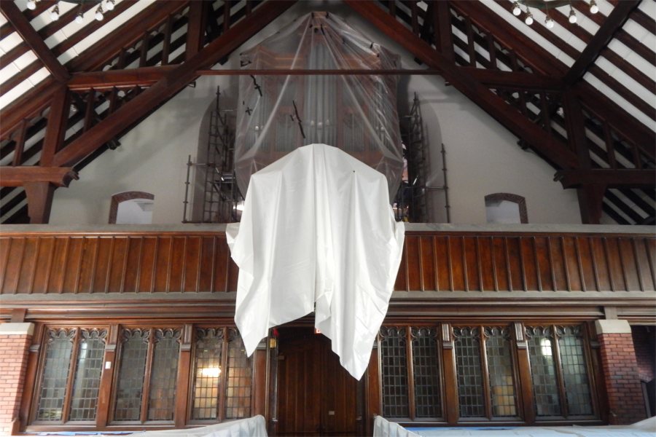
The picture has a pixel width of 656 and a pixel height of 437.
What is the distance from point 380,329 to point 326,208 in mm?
3423

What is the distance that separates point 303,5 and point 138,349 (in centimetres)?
634

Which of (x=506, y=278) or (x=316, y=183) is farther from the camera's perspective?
(x=506, y=278)

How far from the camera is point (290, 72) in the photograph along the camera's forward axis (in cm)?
761

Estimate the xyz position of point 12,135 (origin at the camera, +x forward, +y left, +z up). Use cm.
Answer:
(750, 434, 114)

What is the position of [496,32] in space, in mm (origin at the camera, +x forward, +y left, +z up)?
(7898, -2442, 2695)

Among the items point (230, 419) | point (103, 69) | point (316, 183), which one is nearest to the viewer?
point (316, 183)

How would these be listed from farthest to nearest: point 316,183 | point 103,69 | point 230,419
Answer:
point 103,69, point 230,419, point 316,183

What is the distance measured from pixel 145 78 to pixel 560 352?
22.0 feet

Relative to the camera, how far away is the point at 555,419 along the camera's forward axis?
22.0 feet

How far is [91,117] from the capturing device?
306 inches

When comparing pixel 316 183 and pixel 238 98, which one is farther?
pixel 238 98

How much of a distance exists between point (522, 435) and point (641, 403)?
3020mm

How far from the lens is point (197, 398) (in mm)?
6793

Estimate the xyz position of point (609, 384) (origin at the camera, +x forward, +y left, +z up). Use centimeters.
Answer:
(667, -344, -203)

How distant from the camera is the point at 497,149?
8.88 meters

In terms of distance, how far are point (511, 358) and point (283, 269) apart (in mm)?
4368

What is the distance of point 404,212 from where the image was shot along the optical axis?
9008 millimetres

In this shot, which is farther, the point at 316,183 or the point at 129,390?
the point at 129,390

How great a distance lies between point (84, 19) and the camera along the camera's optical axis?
723 cm

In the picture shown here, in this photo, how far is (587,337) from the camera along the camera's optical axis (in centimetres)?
701

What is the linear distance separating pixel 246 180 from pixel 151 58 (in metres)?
3.13

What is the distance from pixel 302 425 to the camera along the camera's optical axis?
24.2 ft
